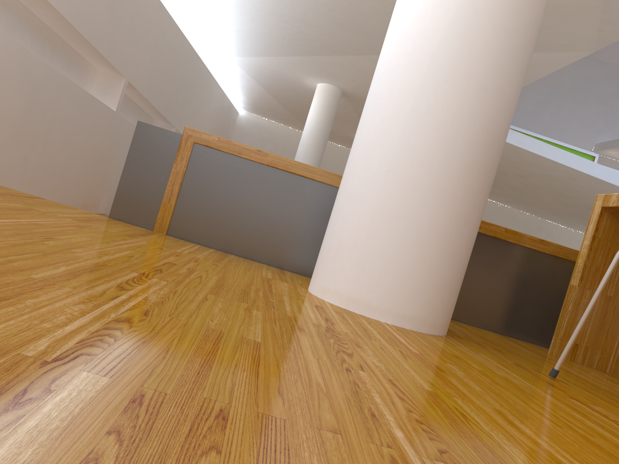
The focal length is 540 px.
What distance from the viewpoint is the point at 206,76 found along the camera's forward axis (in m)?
7.14

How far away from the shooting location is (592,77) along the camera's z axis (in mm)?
13478

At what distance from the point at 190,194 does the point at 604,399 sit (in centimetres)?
147

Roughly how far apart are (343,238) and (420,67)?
499 mm

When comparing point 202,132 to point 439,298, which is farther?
point 202,132

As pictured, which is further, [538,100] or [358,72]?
[538,100]

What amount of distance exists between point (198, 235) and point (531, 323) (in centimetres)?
136

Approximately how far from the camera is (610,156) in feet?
44.1

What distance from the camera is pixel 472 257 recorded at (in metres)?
2.11

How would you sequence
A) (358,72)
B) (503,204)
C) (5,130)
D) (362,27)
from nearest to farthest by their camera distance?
(5,130) < (362,27) < (358,72) < (503,204)

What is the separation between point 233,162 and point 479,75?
0.97 metres

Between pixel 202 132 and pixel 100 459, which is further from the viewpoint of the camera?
pixel 202 132

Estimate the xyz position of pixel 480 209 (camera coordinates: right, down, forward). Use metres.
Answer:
(0.47, -0.06, 1.49)

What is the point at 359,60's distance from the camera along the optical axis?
7287 mm

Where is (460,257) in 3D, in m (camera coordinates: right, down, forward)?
(0.41, 0.07, 1.46)

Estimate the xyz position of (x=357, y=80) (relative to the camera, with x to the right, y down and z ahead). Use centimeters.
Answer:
(72, -227, 800)

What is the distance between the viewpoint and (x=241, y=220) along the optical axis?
6.67 feet

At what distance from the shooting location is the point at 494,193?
12531 mm

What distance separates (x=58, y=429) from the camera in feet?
1.15

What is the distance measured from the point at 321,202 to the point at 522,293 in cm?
88

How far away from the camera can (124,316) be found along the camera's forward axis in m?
0.68

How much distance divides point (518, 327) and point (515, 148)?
24.0ft

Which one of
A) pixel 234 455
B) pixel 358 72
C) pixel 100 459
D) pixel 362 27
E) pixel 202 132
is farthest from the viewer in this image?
pixel 358 72
